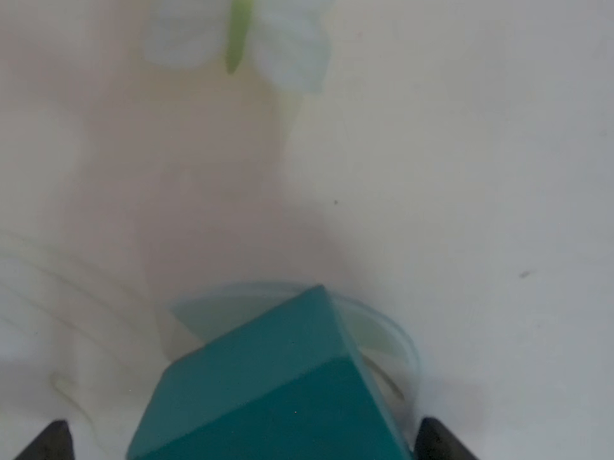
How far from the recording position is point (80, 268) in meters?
0.093

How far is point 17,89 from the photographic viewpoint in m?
0.084

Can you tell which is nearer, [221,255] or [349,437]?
[349,437]

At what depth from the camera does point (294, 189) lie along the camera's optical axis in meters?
0.094

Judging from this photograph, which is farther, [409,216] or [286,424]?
[409,216]

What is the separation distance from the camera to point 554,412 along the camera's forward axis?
0.110 m

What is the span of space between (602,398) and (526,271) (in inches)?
1.35

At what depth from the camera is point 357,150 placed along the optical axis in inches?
3.69

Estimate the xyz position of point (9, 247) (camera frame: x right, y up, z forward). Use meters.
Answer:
(-0.069, -0.004, 0.091)

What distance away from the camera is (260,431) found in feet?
0.237

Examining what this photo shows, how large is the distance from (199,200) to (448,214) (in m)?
0.055

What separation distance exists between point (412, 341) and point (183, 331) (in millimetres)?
53

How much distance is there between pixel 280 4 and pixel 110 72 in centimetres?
3.8

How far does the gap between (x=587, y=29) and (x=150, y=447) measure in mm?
115

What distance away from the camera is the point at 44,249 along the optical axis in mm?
91

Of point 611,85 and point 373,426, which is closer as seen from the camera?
point 373,426

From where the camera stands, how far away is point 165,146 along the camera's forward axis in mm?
90

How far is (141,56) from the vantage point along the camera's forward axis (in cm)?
8.5

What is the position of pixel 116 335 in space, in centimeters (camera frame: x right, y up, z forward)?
(-4.5, -2.3, 9.7)

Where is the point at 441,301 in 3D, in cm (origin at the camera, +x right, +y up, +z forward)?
(2.9, -1.5, 10.2)
